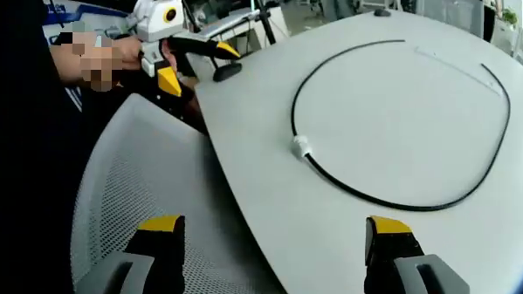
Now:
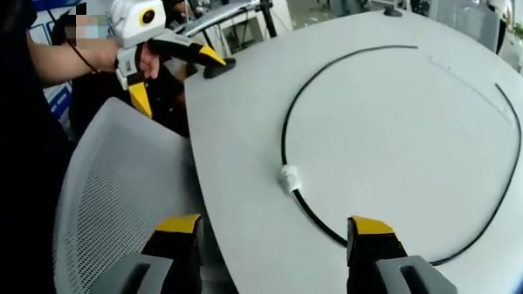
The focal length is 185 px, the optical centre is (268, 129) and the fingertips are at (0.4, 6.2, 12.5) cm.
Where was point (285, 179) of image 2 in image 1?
[297, 147]
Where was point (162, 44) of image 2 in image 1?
[181, 42]
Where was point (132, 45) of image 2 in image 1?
[155, 40]
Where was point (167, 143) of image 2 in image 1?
[187, 137]
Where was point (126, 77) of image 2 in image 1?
[153, 63]
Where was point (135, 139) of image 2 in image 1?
[156, 132]
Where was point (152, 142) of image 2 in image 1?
[172, 135]
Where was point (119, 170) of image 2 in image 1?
[143, 158]
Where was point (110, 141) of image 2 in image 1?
[134, 132]
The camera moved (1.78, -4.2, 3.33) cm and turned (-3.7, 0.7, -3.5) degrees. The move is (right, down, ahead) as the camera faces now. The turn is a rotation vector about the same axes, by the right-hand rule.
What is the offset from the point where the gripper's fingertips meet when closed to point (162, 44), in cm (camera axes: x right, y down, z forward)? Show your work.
In image 1: (181, 42)
Lens distortion: too large to triangulate
Depth by eye ≈ 22.1 cm
Right of the camera ≈ -15.7 cm
Down from the camera ≈ -12.5 cm
From the fingertips = (right, down, depth) - fingertips = (-15.7, -12.5, 22.1) - (0.4, 6.2, 12.5) = (-16.1, -18.7, 9.6) cm
Between the fingers? no
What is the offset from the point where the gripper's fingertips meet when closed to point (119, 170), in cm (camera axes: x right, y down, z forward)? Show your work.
In image 1: (143, 158)
Lens distortion: too large to triangulate
Depth by eye ≈ 18.5 cm
Right of the camera ≈ -20.3 cm
Down from the camera ≈ 5.6 cm
From the fingertips = (right, down, depth) - fingertips = (-20.3, 5.6, 18.5) - (0.4, 6.2, 12.5) = (-20.7, -0.6, 6.0) cm
Between the fingers? no
